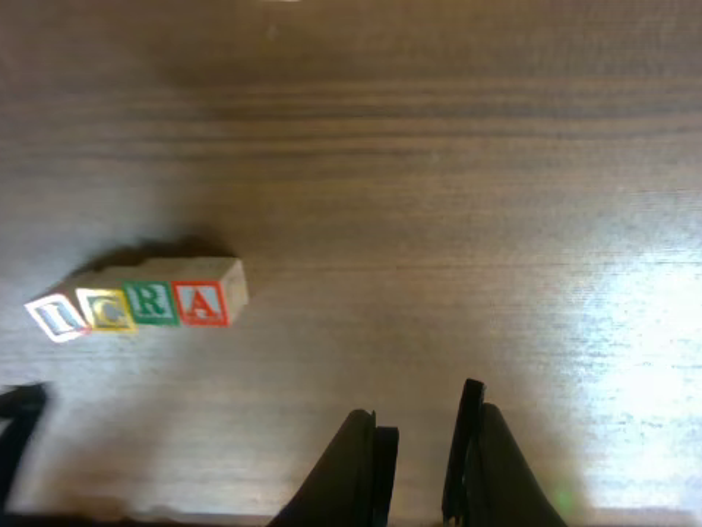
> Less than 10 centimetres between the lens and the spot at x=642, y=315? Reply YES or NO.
NO
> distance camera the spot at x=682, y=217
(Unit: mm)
about 240 millimetres
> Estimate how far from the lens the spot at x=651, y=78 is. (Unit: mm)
about 215 millimetres
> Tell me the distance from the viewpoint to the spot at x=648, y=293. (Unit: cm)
about 26.1 centimetres
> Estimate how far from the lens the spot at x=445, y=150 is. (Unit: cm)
about 24.7 centimetres
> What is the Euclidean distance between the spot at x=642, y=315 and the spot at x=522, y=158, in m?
about 0.123 metres
